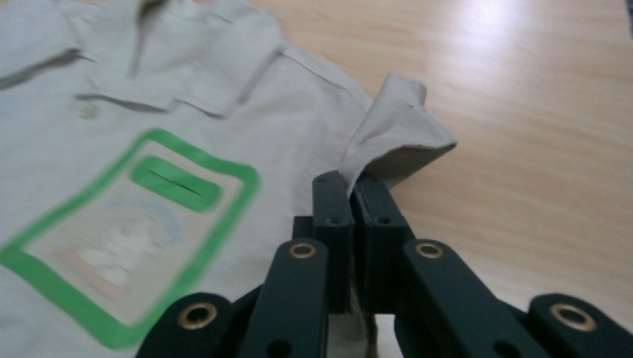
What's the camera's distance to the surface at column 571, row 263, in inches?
5.9
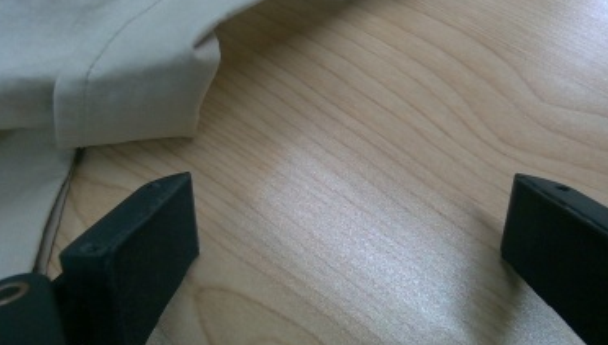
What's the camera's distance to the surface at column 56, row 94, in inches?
3.6
